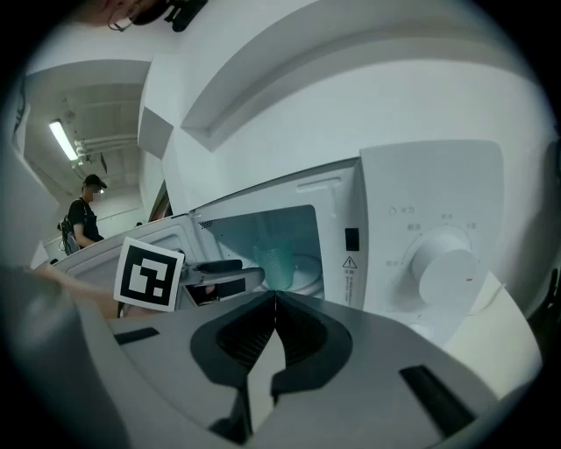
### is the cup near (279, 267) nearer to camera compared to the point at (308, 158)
yes

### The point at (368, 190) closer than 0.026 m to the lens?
no

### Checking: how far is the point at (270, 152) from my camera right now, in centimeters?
It's roughly 44.0 cm from the lens.

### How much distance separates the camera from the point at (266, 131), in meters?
It's about 0.421 m away.

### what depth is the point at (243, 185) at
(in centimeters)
56.2 cm or so.

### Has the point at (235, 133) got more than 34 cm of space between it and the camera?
yes

